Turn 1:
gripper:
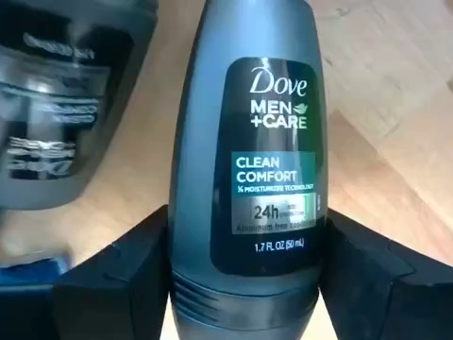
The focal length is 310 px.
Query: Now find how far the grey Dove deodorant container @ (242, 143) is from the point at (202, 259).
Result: 3cm.
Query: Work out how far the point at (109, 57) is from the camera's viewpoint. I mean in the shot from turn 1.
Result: 7cm.
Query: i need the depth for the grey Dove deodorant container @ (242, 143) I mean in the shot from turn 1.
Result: 7cm.
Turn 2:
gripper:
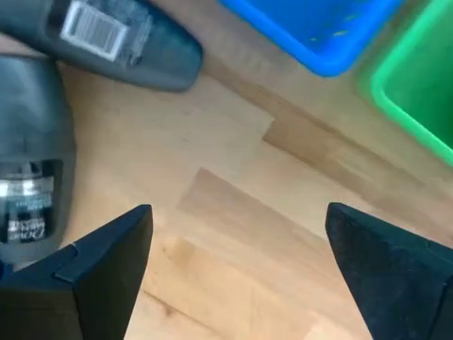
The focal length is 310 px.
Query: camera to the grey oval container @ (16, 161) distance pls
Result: 13cm.
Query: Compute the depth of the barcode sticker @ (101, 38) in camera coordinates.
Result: 13cm.
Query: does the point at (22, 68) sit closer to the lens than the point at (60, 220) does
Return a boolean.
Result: True
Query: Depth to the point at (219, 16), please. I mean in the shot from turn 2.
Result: 15cm.
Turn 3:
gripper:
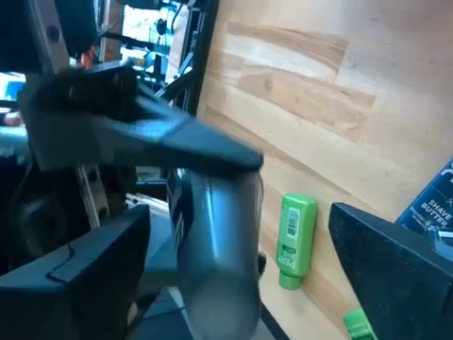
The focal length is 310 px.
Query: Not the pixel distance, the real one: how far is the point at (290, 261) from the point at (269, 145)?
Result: 14cm.
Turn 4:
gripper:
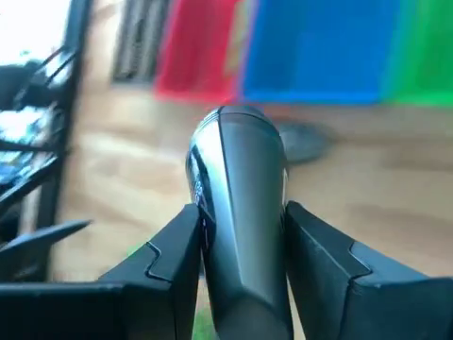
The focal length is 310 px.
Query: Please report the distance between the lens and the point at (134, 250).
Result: 43cm.
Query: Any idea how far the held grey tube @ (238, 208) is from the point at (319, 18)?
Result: 25cm.
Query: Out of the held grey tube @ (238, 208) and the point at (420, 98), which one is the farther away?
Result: The point at (420, 98).
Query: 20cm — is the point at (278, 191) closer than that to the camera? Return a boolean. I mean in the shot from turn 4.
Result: True
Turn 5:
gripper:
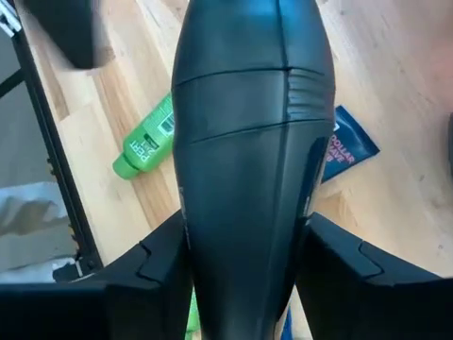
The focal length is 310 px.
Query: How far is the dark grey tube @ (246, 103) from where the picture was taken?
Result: 7cm.
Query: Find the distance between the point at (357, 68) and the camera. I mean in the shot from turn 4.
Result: 25cm.
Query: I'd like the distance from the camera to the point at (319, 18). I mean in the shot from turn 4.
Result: 28cm.
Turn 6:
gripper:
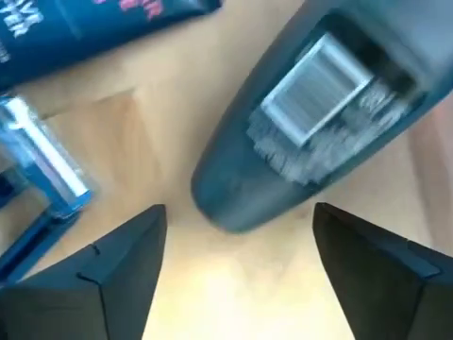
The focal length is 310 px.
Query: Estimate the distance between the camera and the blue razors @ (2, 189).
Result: 10cm.
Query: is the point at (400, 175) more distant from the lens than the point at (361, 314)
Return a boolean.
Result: True
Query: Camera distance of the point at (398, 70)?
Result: 7cm.
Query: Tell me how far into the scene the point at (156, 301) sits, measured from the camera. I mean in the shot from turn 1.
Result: 8cm.
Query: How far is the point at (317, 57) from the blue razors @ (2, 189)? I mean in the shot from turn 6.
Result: 11cm.
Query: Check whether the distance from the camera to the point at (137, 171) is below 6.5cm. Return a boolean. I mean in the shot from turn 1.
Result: False
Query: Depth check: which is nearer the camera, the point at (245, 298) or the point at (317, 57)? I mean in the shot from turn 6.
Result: The point at (317, 57).
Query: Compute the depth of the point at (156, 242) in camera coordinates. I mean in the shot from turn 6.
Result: 9cm.
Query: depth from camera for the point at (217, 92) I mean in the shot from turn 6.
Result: 11cm.
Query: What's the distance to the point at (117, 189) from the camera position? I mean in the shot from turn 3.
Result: 16cm.
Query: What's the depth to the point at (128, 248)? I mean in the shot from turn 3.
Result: 9cm.
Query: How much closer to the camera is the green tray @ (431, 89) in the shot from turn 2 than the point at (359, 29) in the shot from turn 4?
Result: 10cm.
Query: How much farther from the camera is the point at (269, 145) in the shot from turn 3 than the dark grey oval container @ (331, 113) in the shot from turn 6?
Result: 31cm.
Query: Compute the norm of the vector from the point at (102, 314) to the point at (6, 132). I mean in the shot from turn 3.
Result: 11cm.
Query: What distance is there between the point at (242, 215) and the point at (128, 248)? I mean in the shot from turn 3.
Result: 3cm.
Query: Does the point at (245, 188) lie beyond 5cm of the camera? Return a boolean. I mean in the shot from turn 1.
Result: True
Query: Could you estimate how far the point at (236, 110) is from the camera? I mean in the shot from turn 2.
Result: 16cm.
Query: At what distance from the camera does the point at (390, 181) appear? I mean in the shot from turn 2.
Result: 17cm.
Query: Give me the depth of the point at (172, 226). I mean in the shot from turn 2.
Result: 18cm.
